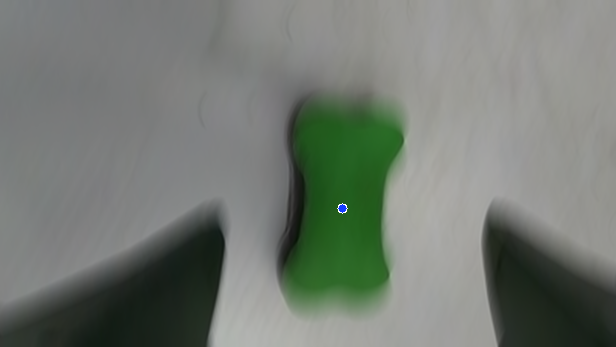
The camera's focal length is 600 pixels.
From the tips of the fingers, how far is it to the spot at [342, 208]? 59 mm
